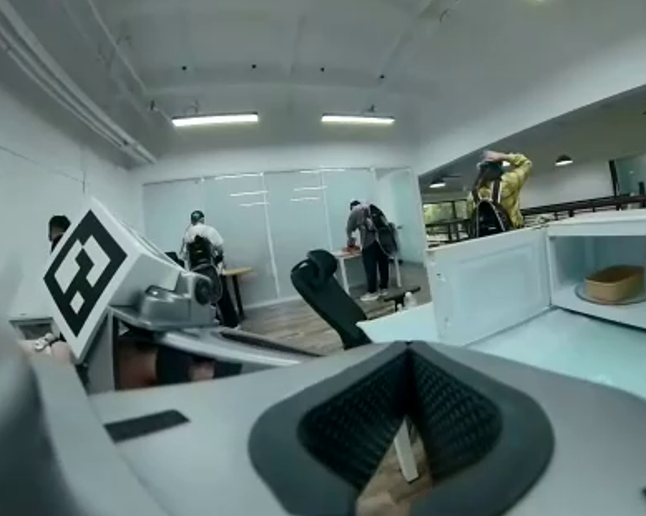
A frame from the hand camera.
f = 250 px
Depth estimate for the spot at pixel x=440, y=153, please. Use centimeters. The camera is 420.5 centimeters from the spot at pixel x=440, y=153.
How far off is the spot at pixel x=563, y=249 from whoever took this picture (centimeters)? 49.2 centimeters.
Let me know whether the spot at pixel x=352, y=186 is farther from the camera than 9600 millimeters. no
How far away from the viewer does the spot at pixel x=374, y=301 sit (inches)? 146.4 inches or so.
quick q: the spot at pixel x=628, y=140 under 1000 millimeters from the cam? no
